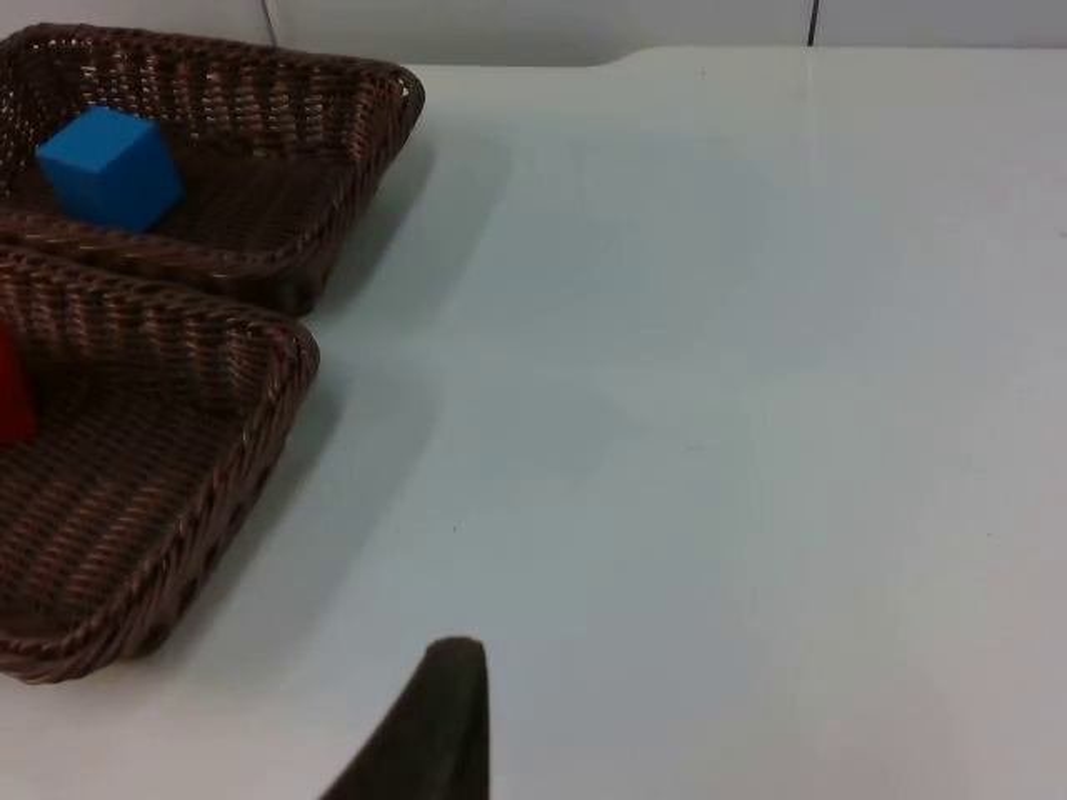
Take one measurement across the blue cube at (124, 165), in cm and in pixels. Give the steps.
Real size ≈ 6.6 cm
Endpoints: (62, 201), (163, 143)
Size in pixels = sqrt((163 - 62)^2 + (201 - 143)^2) = 116 px
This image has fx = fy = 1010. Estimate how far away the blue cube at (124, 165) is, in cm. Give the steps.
Depth = focal length * real size / size in pixels = 1010 * 6.6 / 116 = 57.5 cm
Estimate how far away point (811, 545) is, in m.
0.456
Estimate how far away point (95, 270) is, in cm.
51.3
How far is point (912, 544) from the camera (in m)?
0.453
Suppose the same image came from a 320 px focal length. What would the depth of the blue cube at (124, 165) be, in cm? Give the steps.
Depth = focal length * real size / size in pixels = 320 * 6.6 / 116 = 18.2 cm
